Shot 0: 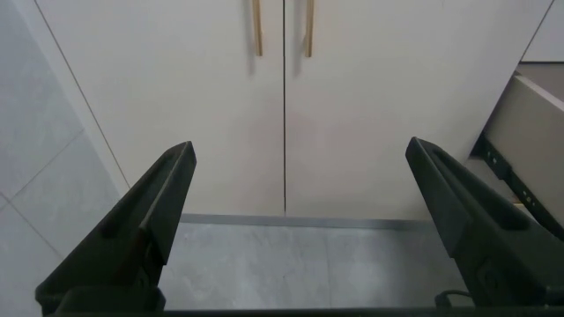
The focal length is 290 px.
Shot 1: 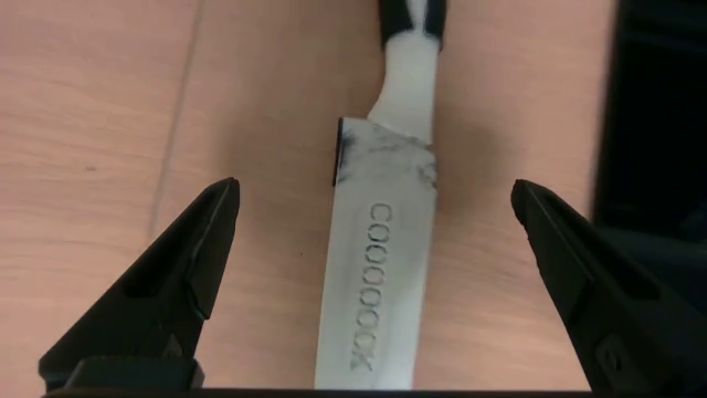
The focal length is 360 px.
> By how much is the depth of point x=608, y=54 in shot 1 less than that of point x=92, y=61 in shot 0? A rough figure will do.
340mm
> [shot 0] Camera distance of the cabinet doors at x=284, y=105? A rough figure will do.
574mm
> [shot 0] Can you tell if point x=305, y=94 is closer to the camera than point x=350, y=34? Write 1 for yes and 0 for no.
0
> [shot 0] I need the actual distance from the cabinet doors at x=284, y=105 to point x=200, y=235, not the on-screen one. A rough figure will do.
545mm
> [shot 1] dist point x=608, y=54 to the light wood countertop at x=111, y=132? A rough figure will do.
260mm
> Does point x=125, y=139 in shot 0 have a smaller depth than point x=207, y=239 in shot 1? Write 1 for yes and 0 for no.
0
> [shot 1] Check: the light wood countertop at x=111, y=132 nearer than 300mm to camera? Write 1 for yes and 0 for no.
1
